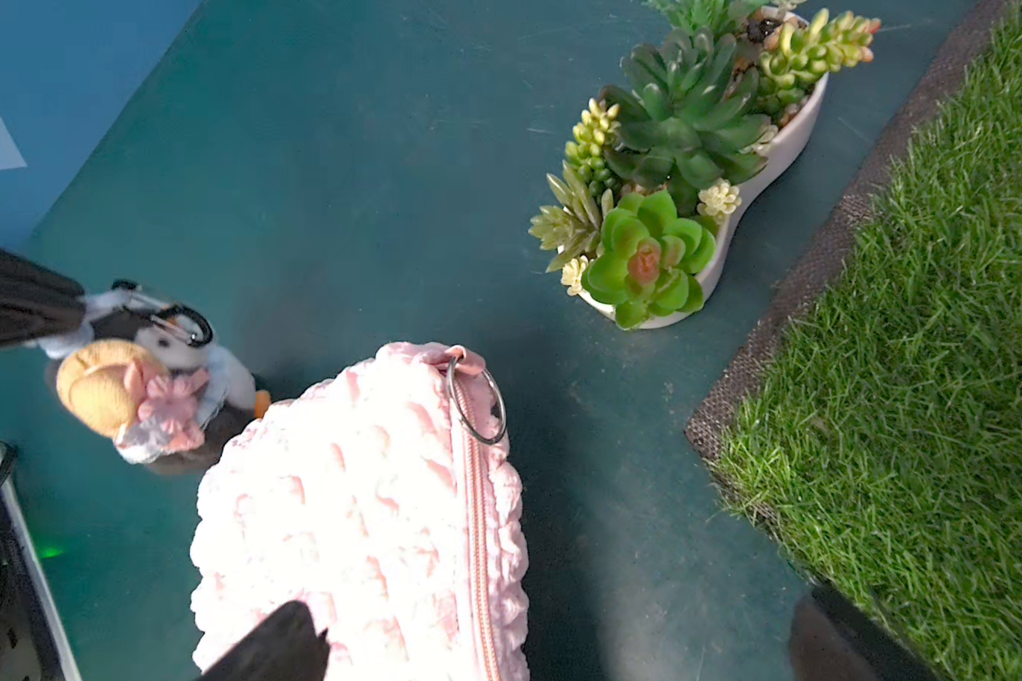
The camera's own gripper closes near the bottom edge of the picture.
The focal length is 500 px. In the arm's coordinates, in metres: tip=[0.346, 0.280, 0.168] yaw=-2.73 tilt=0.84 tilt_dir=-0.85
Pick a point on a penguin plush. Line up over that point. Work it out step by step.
Penguin plush: pixel (167, 397)
Where the gripper would land: (648, 575)
Error right in the image ~ -0.204 m
Error up in the image ~ 0.073 m
Image right, in the arm's axes = (cos(yaw), sin(yaw)) = (cos(-2.73), sin(-2.73)) = (-0.916, -0.400)
Image up, in the arm's axes = (-sin(yaw), cos(yaw)) = (0.400, -0.916)
Move = error right * image right + error up * image up = -0.204 * (-0.916, -0.400) + 0.073 * (0.400, -0.916) = (0.216, 0.015) m
Goal = tip + move = (0.346, 0.280) + (0.216, 0.015) = (0.562, 0.295) m
Distance to move = sqrt(0.216**2 + 0.015**2) = 0.217 m
Lined up before moving (within 0.02 m)? 0.217 >= 0.02, so no
